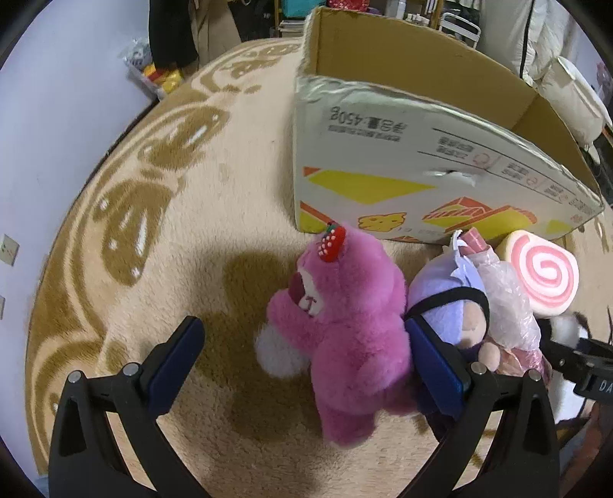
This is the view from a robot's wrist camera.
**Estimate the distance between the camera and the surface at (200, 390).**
10.9cm.

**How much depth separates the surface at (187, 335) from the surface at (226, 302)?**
4.6cm.

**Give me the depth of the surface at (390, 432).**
10.4cm.

